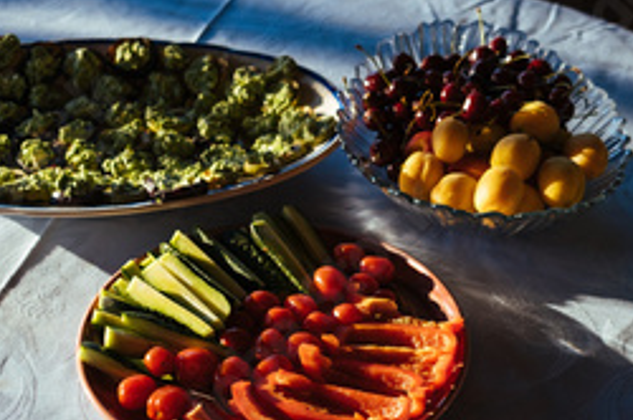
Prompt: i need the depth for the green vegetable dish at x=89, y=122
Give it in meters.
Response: Depth: 1.266 m.

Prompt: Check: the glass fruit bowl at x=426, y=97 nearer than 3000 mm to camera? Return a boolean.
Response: true

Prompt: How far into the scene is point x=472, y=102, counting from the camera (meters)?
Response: It's about 1.152 m away.

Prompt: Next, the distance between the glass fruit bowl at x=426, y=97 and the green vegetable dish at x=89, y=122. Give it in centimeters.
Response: Just about 27.3 cm.

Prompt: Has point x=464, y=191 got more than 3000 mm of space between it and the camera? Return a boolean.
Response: false

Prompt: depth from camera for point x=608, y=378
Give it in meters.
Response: 1.060 m.

